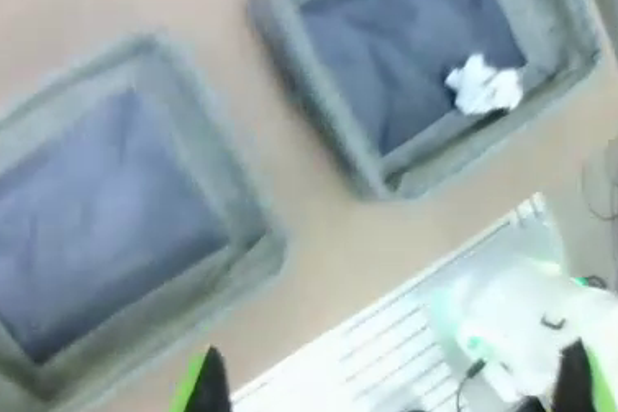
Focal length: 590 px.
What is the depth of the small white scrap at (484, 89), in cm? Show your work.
Real size: about 5.6 cm
Edges: (480, 55), (488, 112)
Apparent size = sqrt((488 - 480)^2 + (112 - 55)^2) = 58 px
Distance = focal length * real size / apparent size = 590 * 5.6 / 58 = 57.0 cm
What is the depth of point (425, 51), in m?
0.56
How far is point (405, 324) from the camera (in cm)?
76.7
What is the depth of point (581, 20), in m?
0.55
